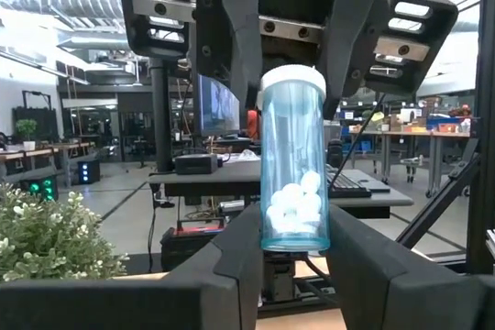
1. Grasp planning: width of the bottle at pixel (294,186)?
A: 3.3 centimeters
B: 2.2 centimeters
B
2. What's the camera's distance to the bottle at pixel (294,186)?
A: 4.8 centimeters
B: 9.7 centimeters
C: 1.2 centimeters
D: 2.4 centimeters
B
